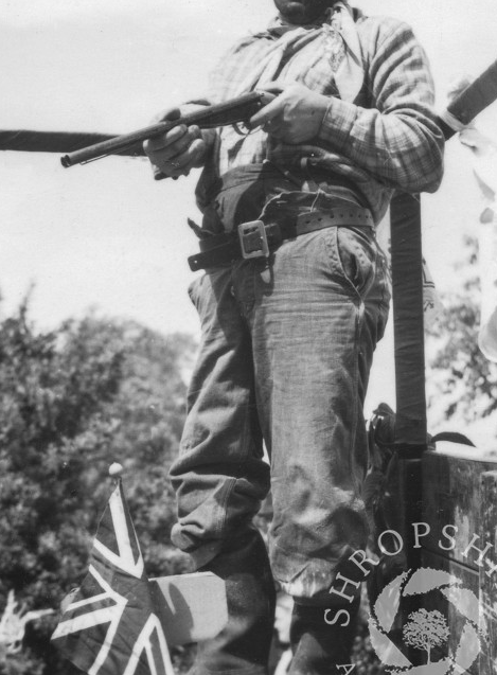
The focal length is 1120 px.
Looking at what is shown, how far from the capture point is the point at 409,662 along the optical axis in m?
2.75

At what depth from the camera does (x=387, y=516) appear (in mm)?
2968

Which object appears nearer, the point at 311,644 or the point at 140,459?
the point at 311,644

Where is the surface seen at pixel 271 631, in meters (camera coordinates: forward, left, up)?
(2.69, -0.06, -0.70)

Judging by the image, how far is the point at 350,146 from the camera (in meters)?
2.59

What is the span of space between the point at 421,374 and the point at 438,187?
22.1 inches

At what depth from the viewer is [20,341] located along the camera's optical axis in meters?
8.92

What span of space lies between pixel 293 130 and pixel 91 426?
670 centimetres

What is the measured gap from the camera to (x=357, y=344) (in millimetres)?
2552

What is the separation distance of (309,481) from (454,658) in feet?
1.65

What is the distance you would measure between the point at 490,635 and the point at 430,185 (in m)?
1.06

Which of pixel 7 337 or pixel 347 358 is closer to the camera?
pixel 347 358

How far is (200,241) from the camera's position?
2828 mm

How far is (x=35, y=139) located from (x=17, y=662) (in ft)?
17.5

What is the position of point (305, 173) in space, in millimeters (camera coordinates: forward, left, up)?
(2666, -136, 391)

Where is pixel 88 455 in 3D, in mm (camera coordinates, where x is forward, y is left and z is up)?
(8863, 1264, -929)

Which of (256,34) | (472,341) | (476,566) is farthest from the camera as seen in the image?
(472,341)

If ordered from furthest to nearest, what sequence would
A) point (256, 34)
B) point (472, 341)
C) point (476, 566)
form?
point (472, 341)
point (256, 34)
point (476, 566)

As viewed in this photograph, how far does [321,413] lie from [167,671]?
2.09 feet

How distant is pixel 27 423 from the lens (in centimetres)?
863

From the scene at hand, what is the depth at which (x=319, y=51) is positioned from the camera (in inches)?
110

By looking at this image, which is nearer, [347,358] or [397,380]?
[347,358]

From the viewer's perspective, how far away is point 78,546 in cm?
827
